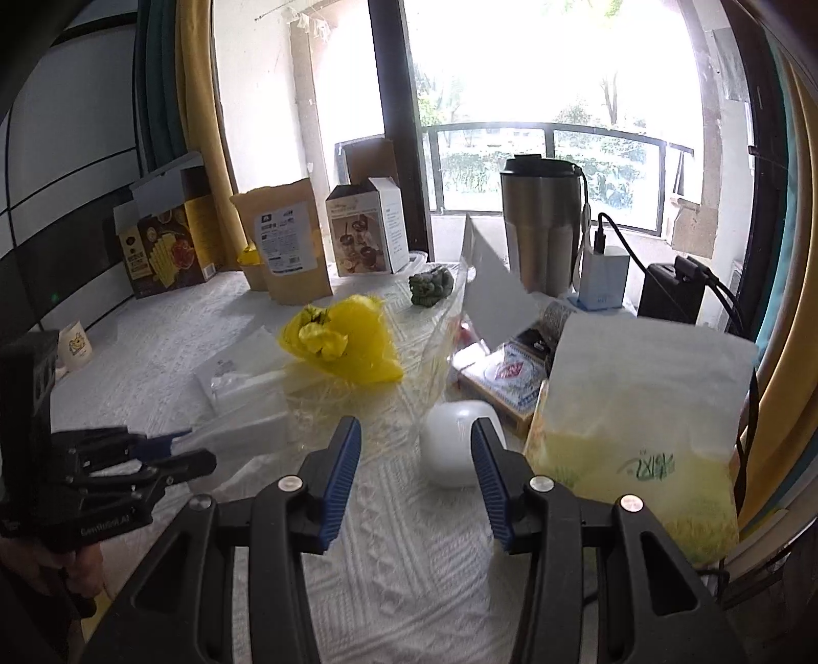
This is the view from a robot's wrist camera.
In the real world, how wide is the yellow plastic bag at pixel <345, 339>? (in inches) 3 in or so.
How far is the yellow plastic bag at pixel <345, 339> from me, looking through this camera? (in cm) About 18 cm.
